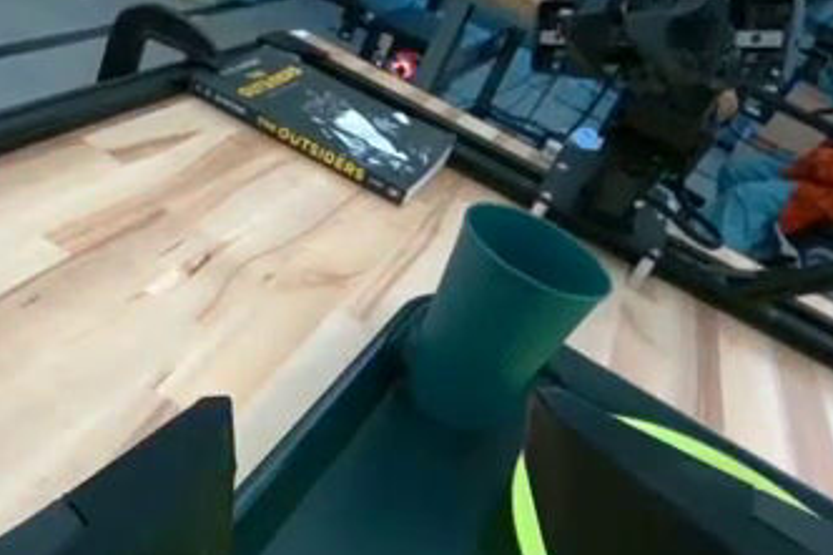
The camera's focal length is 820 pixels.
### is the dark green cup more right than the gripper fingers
yes

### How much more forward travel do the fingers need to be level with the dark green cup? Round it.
10 in

